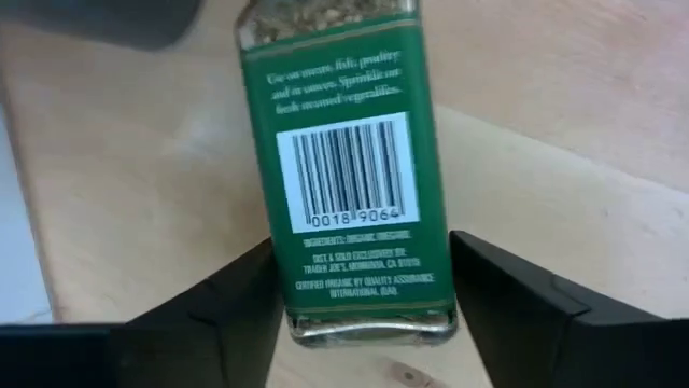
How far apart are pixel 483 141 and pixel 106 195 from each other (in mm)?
149

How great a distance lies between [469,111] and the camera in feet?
0.363

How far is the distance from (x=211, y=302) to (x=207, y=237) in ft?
0.258

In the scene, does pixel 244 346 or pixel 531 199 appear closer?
pixel 244 346

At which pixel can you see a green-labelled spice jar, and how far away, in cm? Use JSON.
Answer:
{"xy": [347, 162], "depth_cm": 7.5}

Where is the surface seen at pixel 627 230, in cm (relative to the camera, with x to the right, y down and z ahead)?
(8.7, 1.2, 10.5)

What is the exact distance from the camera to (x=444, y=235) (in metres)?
0.076

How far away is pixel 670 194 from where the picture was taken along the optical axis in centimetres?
10.2

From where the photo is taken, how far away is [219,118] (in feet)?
0.426

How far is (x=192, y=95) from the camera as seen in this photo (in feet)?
0.430

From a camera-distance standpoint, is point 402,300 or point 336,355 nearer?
point 402,300

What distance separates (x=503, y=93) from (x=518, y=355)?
75 millimetres

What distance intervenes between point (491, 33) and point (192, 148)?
0.365 feet

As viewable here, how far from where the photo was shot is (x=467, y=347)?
0.121 m

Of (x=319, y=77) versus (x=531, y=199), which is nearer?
(x=319, y=77)

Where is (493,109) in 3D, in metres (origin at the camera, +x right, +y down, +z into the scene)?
(0.047, -0.026, 0.109)

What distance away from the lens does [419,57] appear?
7.1 centimetres

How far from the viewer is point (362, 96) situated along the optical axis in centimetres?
7.3
